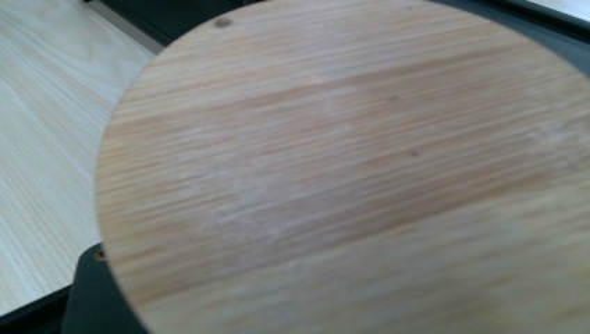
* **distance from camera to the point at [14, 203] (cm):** 15.1
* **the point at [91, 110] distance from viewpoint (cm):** 18.6
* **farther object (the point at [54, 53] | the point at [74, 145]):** point at [54, 53]
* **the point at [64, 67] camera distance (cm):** 20.9
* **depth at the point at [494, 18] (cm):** 22.0
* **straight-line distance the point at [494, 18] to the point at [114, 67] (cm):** 27.5
